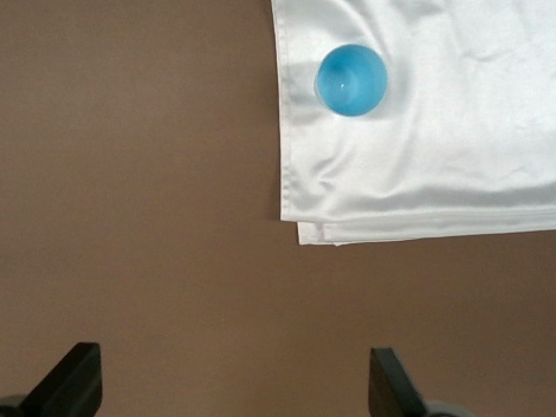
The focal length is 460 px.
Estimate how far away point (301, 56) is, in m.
0.55
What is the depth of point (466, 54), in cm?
54.7
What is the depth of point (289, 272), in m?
0.60
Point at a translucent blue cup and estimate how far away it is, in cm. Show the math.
Pixel: (351, 77)
Endpoints: (316, 80), (387, 80)
Apparent span = 387 - 316 = 71 px
True span: about 7.3 cm
Distance = focal length * true span / apparent span = 460 * 7.3 / 71 = 47.3 cm
